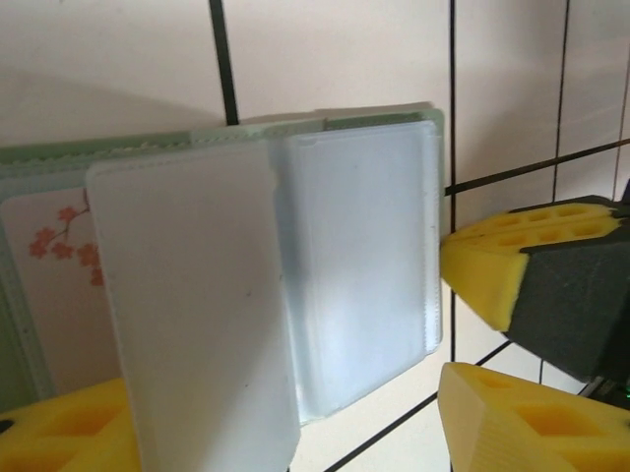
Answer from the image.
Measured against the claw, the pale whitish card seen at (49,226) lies left.
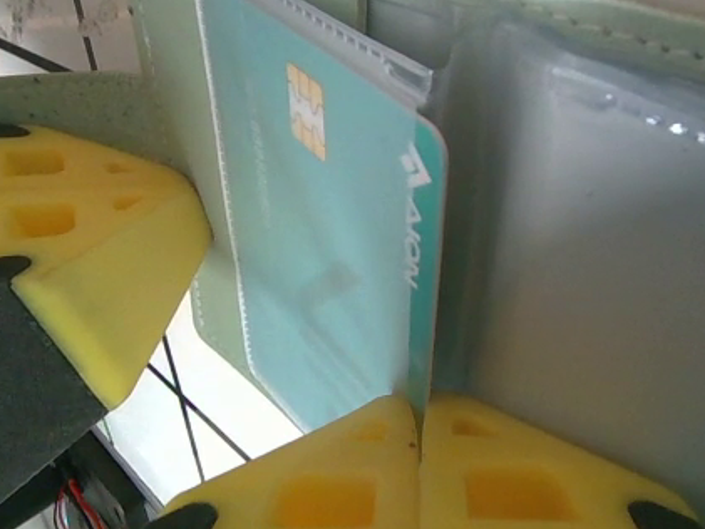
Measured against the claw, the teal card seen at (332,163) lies left.
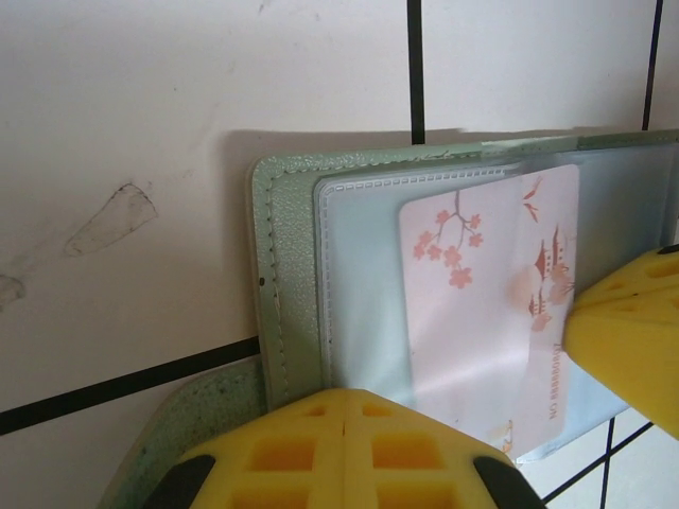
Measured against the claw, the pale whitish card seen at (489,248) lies right.
